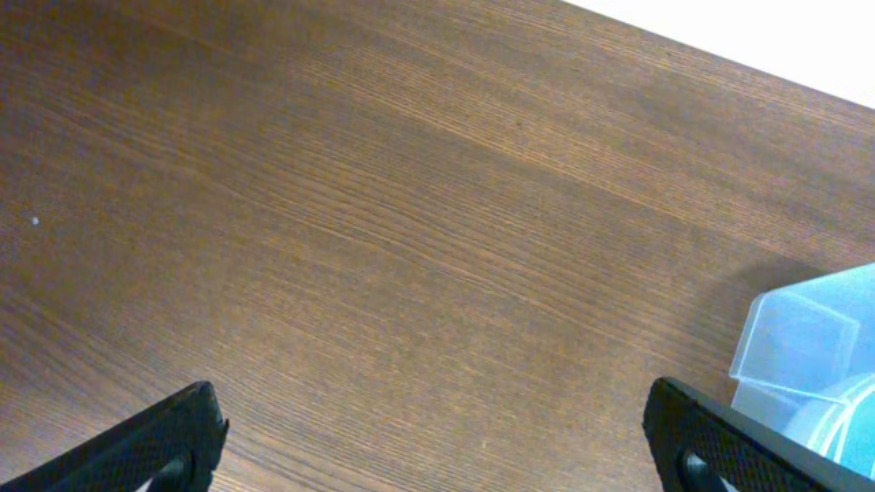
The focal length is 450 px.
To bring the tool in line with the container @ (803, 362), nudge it right.
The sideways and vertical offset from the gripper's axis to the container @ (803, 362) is 25 cm right and 13 cm down.
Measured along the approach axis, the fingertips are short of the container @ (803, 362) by 17 cm.
